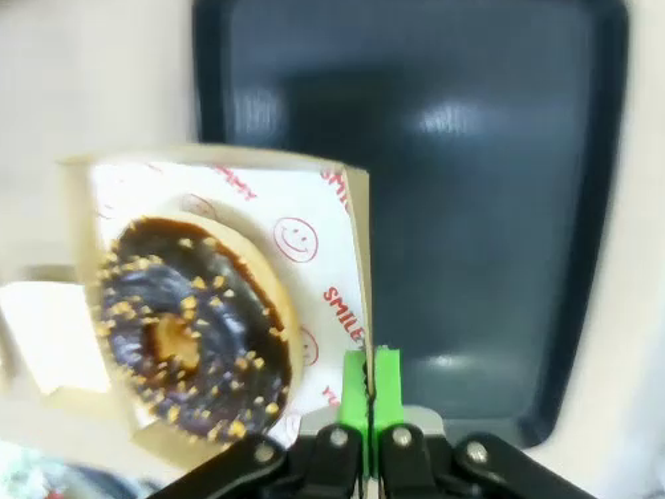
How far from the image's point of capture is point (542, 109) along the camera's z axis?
0.972 feet

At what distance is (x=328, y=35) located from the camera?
294 millimetres

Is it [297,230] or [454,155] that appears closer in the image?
[297,230]

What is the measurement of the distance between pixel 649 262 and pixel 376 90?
0.844 feet

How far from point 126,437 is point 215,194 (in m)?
0.420

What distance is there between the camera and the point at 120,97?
32.9cm

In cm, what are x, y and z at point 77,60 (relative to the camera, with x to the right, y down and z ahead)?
(-20.0, -14.6, 32.0)

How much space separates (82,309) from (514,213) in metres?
0.377

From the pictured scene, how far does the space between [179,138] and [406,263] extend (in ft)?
0.625

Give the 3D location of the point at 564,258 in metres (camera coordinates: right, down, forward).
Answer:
(0.175, 0.006, 0.334)

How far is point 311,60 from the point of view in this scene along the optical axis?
30.1 cm

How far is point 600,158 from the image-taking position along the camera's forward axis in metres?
0.292

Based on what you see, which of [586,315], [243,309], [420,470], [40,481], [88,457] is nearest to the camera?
[420,470]

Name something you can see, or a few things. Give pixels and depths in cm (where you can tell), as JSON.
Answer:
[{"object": "donut", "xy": [195, 325], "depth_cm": 16.0}, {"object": "box wall", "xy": [363, 239]}]

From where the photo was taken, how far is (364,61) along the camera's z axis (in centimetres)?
29.8

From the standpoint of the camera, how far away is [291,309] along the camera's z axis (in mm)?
164

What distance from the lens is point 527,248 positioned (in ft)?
1.101

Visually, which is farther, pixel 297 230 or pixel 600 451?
pixel 600 451
